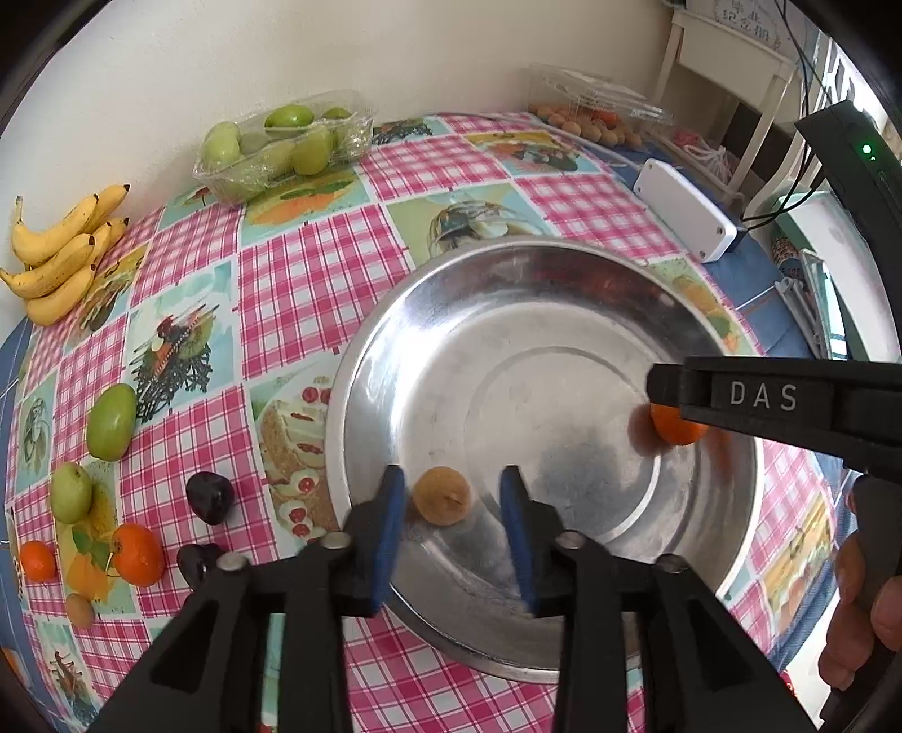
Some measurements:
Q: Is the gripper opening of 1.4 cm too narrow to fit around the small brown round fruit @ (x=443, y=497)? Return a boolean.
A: true
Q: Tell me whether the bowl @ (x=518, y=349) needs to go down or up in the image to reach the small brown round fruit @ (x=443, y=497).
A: down
